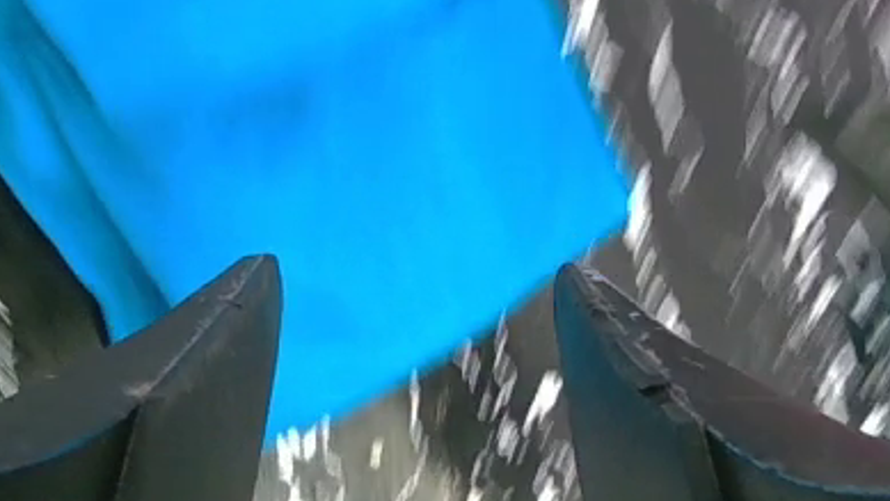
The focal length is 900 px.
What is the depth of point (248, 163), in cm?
29.2
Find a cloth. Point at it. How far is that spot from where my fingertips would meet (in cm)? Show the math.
Where the fingertips would meet: at (417, 289), depth ≈ 14.9 cm
Cloth: at (305, 67), depth ≈ 30.9 cm
Ahead = object depth − fingertip depth = 30.9 − 14.9 = 16.0 cm
Right of the fingertips ≈ -4.1 cm
Down from the fingertips ≈ -5.6 cm
Total distance = √(ahead² + right² + down²) = √(16.0² + (-4.1)² + (-5.6)²) = 17.4 cm
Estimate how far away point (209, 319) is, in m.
0.11
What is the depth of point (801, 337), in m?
0.47
